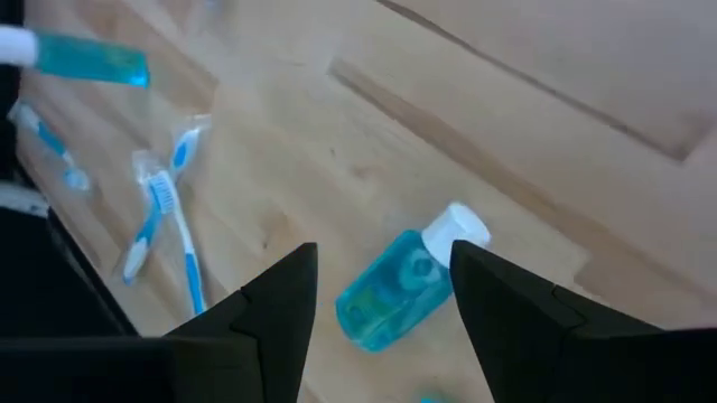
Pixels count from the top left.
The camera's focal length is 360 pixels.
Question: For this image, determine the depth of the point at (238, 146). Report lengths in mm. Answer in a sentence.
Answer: The depth at the point at (238, 146) is 248 millimeters.

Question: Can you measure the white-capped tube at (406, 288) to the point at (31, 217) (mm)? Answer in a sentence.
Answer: The point at (31, 217) lies at a distance from the white-capped tube at (406, 288) of about 511 millimeters.

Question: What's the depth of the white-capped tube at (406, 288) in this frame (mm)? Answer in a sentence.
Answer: As far as I can tell, the white-capped tube at (406, 288) is 179 millimeters from the camera.

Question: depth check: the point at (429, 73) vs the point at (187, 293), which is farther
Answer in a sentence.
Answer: Of the two, the point at (429, 73) and the point at (187, 293), the farther is the point at (187, 293).

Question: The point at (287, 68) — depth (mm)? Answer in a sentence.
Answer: Seen from the camera, the point at (287, 68) lies at a depth of 215 millimeters.

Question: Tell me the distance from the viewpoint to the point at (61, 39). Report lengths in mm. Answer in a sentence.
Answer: The estimated depth of the point at (61, 39) from the camera is 246 millimeters.

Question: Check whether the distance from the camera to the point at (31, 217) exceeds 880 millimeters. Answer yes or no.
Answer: No.

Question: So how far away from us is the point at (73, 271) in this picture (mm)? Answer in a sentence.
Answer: From where the picture was taken, the point at (73, 271) is about 431 millimeters away.

